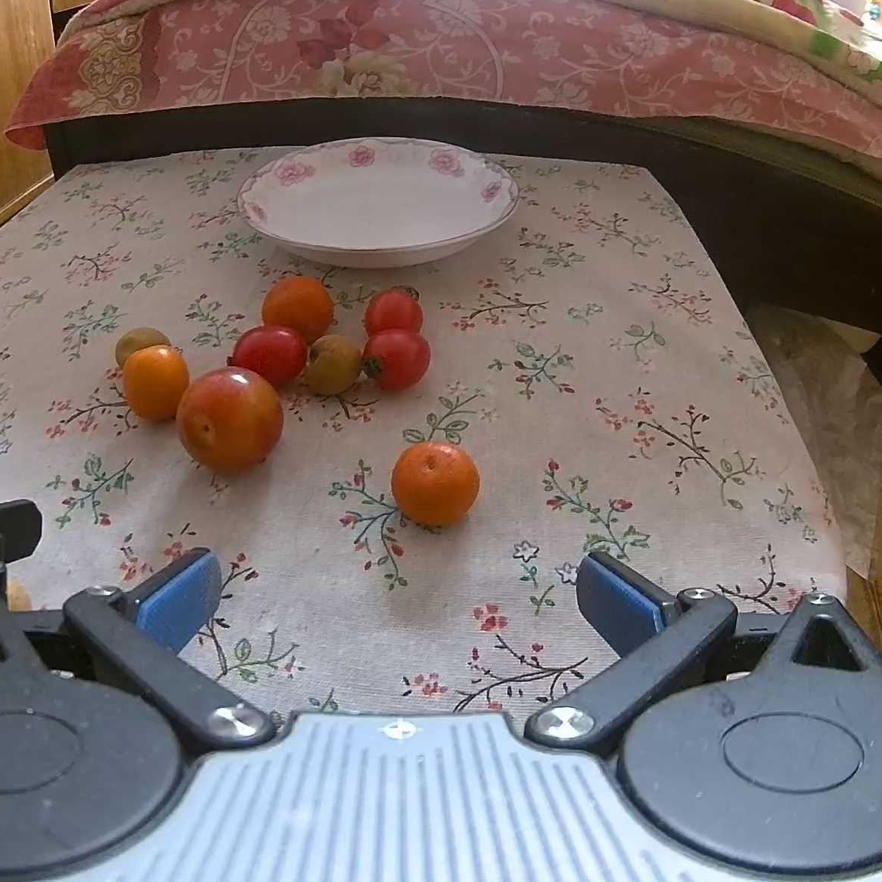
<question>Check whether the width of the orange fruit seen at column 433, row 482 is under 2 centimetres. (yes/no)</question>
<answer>No.</answer>
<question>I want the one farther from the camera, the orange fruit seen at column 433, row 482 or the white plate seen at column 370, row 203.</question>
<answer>white plate</answer>
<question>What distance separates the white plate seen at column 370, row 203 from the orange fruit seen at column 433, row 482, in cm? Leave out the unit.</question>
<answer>25</answer>
